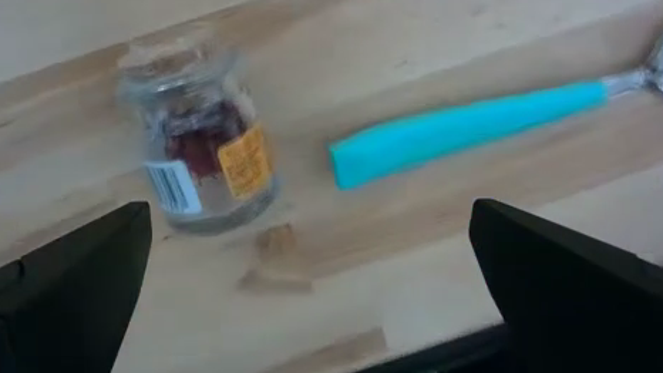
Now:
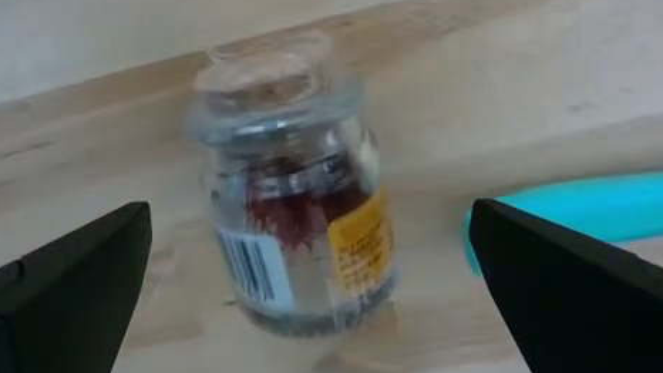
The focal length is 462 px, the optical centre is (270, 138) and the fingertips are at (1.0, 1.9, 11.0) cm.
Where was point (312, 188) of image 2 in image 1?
[205, 125]
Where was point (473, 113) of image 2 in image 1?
[326, 72]
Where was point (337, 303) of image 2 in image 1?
[234, 208]
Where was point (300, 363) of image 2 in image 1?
[228, 283]
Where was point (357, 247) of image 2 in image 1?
[241, 165]
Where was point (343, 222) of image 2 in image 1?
[228, 147]
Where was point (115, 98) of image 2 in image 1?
[60, 83]
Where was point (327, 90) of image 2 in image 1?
[210, 59]
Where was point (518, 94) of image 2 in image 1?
[357, 57]
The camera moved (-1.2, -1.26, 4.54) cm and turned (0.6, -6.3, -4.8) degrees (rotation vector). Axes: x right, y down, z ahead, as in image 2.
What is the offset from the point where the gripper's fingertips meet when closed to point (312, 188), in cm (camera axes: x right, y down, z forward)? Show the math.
Match in image 1: (205, 125)
Lens distortion: small
Without the rotation = (205, 125) rotated by (-0.6, 6.3, 4.8) degrees = (257, 127)
Disparity in y = 127 − 188 = -61 px
Pixels from centre = 127 − 138 = -11 px
Depth = (focal length × move down − pixels from centre × move ahead) ÷ disparity = (462 × (-1.26) − (-11) × 4.54) ÷ (-61) = (-582.12 − (-49.94)) ÷ (-61) = -532.18 ÷ (-61) = 8.7 cm
Right of the camera = (x − centre x) × depth ÷ focal length = (312 − 270) × 8.7 ÷ 462 = 0.8 cm
Down from the camera = (y − centre y) × depth ÷ focal length = (188 − 138) × 8.7 ÷ 462 = 0.9 cm
Offset = (right, down, depth) − fingertips = (0.8, 0.9, 8.7) − (1.0, 1.9, 11.0) = (-0.2, -1.0, -2.3) cm
Would closing now pinch that exact spot? maybe
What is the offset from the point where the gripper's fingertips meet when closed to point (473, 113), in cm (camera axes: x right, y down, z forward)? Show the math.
Match in image 1: (326, 72)
Lens distortion: small
Without the rotation = (326, 72) rotated by (-0.6, 6.3, 4.8) degrees = (384, 83)
Disparity in x = 384 − 473 = -89 px
Pixels from centre = 384 − 270 = 114 px
Depth = (focal length × move right − pixels from centre × move ahead) ÷ disparity = (462 × (-1.2) − 114 × 4.54) ÷ (-89) = (-554.4 − 517.56) ÷ (-89) = -1071.96 ÷ (-89) = 12.0 cm
Right of the camera = (x − centre x) × depth ÷ focal length = (473 − 270) × 12.0 ÷ 462 = 5.3 cm
Down from the camera = (y − centre y) × depth ÷ focal length = (113 − 138) × 12.0 ÷ 462 = -0.6 cm
Offset = (right, down, depth) − fingertips = (5.3, -0.6, 12.0) − (1.0, 1.9, 11.0) = (4.3, -2.5, 1.0) cm
Would closing now pinch that exact spot? no
